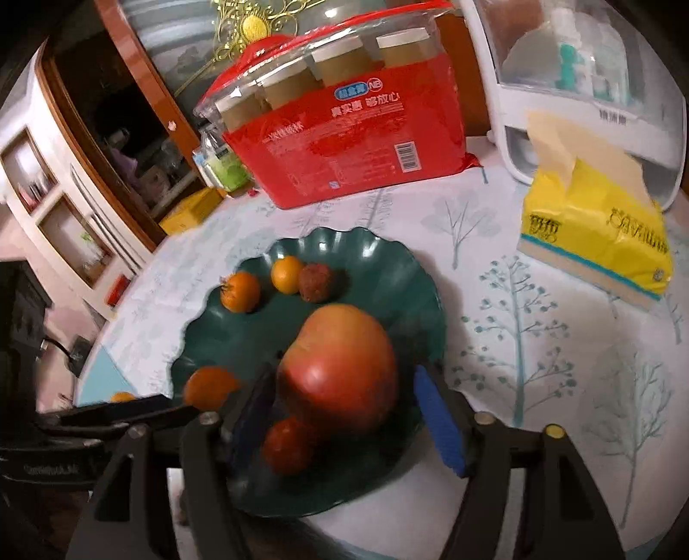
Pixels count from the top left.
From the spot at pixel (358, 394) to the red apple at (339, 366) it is 0.6 inches.
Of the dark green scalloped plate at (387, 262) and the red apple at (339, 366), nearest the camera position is the red apple.
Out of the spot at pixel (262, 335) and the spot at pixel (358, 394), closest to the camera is the spot at pixel (358, 394).
